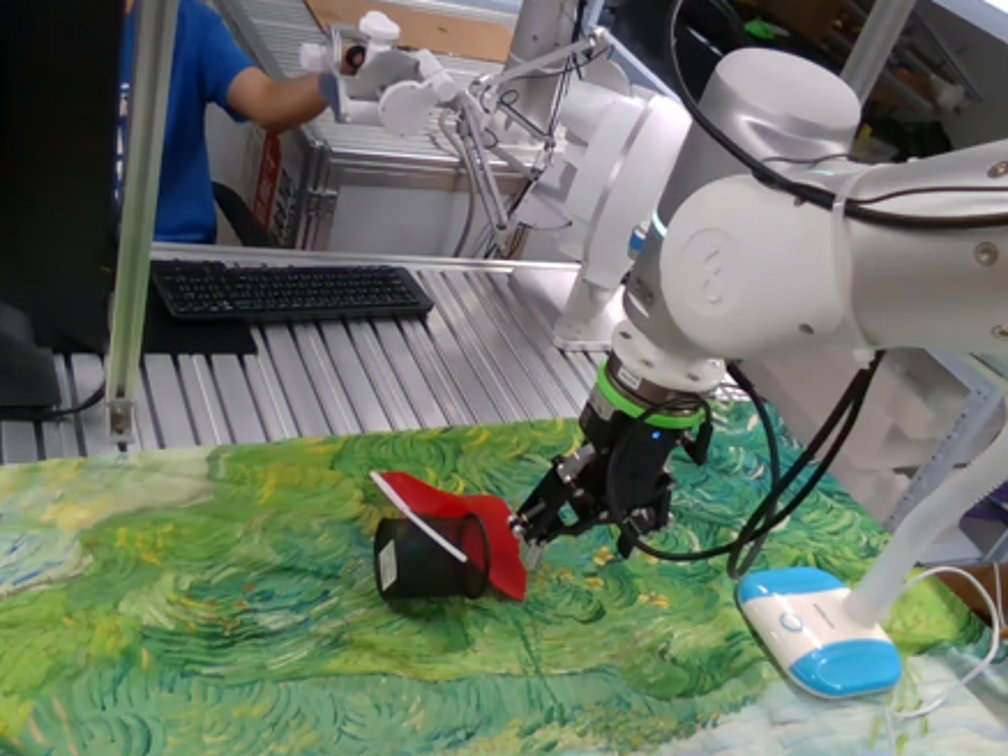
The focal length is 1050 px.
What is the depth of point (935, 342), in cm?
49.0
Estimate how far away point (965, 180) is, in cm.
45.7
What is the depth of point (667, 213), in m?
0.717
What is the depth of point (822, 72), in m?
0.627
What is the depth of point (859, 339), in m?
0.520
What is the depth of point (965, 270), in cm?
45.2
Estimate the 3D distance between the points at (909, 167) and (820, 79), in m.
0.161
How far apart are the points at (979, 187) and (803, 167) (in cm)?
15.9
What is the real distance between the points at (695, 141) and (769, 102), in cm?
6.6
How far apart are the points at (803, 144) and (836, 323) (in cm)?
14.8
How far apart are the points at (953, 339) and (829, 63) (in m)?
0.226
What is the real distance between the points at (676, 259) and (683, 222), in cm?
2.0
